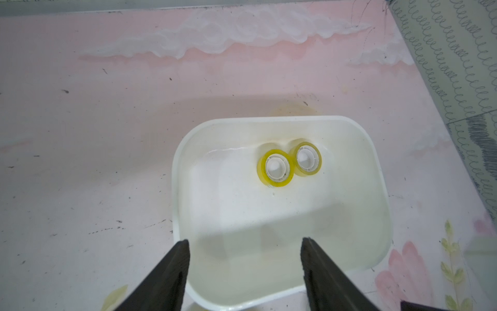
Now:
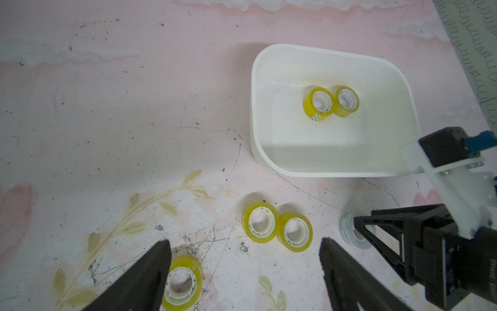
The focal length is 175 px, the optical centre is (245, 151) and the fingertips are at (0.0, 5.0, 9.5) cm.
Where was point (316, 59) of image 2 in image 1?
[263, 126]
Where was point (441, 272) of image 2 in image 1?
out of view
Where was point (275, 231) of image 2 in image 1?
out of view
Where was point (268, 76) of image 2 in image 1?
[207, 147]
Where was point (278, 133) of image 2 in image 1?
[227, 214]
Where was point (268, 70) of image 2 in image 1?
[206, 142]
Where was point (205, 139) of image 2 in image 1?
[131, 241]
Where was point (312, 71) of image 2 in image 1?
[261, 135]
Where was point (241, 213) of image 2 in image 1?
out of view
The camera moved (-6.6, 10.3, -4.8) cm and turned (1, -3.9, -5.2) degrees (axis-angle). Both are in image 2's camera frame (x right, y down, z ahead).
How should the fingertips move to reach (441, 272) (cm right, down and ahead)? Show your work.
In image 1: out of view, so can't triangulate
Estimated depth ≈ 16.4 cm
Right of the camera ≈ 18.5 cm
Down from the camera ≈ 10.7 cm
Offset = (right, down, depth) − fingertips = (18.5, 10.7, 16.4) − (0.0, 5.0, 9.5) = (18.5, 5.7, 6.9) cm
Would the fingertips close on that exact spot? no
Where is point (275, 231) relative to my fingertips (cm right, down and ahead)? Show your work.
In image 1: out of view, so can't triangulate
Estimated depth ≈ 22.7 cm
Right of the camera ≈ 3.9 cm
Down from the camera ≈ 9.7 cm
Offset = (right, down, depth) − fingertips = (3.9, 9.7, 22.7) − (0.0, 5.0, 9.5) = (3.9, 4.7, 13.2) cm
Would the fingertips close on that exact spot? no
